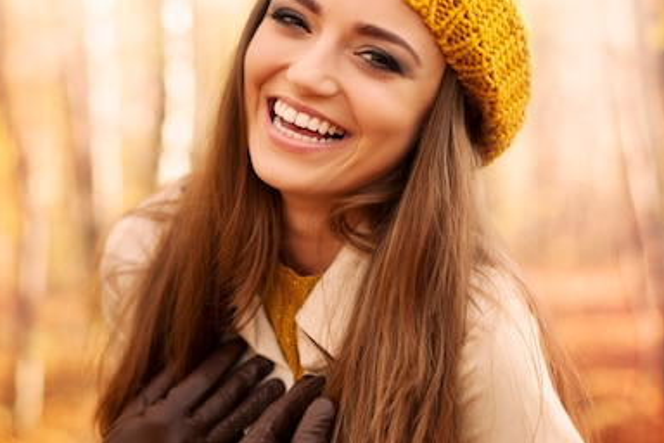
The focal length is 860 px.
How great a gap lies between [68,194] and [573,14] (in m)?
2.91

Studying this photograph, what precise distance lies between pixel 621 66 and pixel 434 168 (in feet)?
9.37

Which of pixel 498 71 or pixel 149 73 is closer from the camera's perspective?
pixel 498 71

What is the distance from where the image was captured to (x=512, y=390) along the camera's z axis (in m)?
1.43

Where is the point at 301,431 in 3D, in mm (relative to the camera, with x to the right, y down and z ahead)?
(-51, 350, 1428)

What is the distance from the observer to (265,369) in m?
1.64

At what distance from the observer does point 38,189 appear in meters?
4.55

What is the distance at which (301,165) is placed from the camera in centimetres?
153

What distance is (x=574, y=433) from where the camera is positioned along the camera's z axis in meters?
1.50

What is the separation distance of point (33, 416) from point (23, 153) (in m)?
1.38

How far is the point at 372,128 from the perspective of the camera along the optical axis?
4.93 feet

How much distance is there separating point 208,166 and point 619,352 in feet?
10.1

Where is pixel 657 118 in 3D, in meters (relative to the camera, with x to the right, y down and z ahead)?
(1.40, -0.44, 3.85)

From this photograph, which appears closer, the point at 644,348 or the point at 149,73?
the point at 644,348

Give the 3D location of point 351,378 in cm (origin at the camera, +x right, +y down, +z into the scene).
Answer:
(3, 27, 149)

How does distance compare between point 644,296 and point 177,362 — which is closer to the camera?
point 177,362

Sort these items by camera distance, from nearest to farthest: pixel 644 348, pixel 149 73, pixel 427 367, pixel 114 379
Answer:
pixel 427 367
pixel 114 379
pixel 644 348
pixel 149 73

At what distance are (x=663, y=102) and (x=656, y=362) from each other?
1155 mm

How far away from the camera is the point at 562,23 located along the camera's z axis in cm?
474

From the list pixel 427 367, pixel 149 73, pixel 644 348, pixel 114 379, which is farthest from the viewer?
pixel 149 73

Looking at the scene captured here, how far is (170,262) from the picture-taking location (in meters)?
1.75

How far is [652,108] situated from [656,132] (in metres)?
0.11

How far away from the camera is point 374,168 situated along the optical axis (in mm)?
1556
